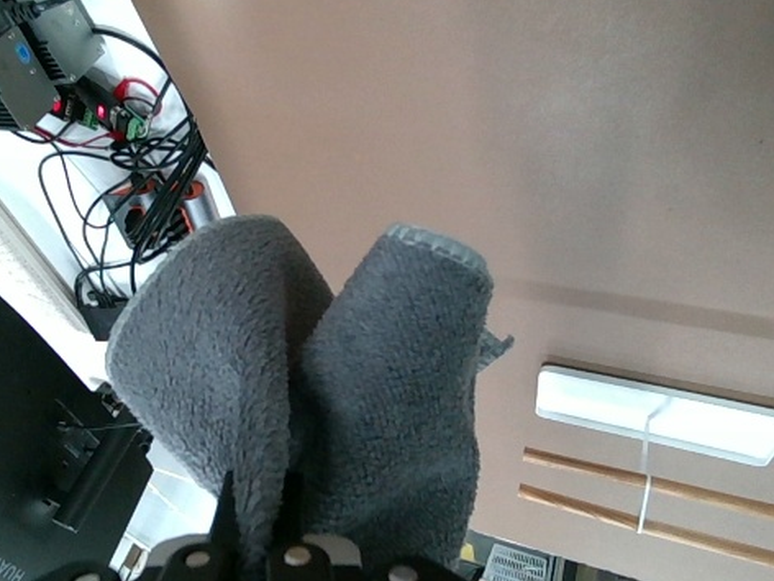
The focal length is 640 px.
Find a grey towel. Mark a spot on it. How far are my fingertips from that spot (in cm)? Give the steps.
Where the fingertips would meet: pixel (265, 501), depth ≈ 16.4 cm
Grey towel: pixel (258, 375), depth ≈ 15.0 cm
Ahead = object depth − fingertip depth = 15.0 − 16.4 = -1.4 cm
Right of the fingertips ≈ -0.1 cm
Down from the fingertips ≈ -3.5 cm
Total distance = √(ahead² + right² + down²) = √((-1.4)² + (-0.1)² + (-3.5)²) = 3.8 cm
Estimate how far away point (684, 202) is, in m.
0.435
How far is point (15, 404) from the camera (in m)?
0.804
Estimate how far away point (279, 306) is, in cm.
16.7
